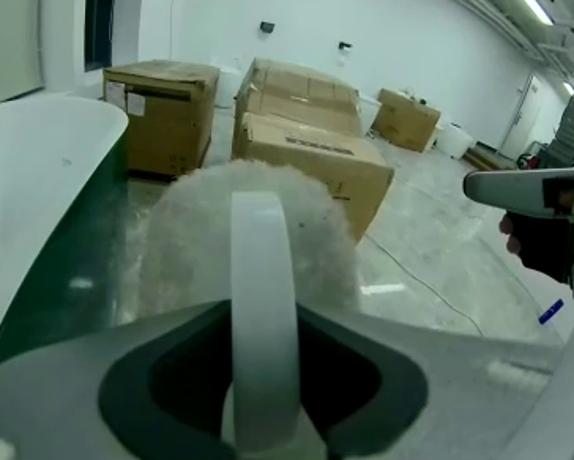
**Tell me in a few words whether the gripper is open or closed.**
Can't tell for sure

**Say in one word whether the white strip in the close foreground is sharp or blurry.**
Blurry

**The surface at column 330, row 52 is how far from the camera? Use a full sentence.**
The surface at column 330, row 52 appears at a camera distance of 250 centimetres.

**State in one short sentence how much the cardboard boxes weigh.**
I can't tell the boxes' weight from a photo.

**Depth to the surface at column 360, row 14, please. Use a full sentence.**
The surface at column 360, row 14 has a depth from the camera of 221 centimetres.

